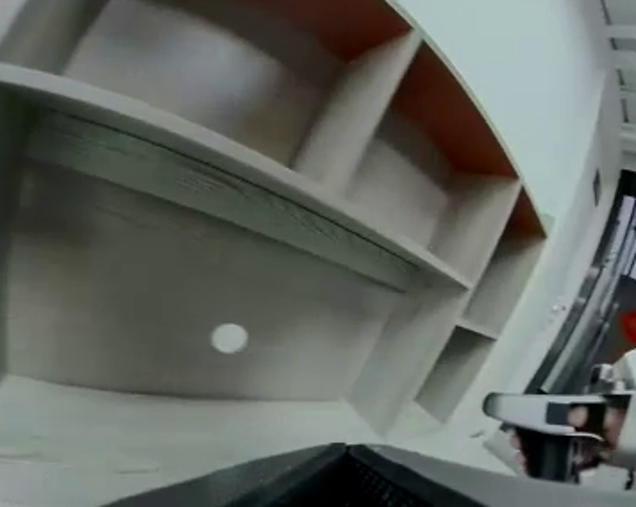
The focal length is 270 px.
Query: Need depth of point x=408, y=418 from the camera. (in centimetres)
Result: 53.3
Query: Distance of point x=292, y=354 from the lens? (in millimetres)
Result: 440
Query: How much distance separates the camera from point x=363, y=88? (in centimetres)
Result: 28.4
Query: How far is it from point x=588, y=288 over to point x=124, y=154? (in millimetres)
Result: 3073
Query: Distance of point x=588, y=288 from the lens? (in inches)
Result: 69.7
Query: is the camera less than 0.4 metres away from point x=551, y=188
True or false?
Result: False
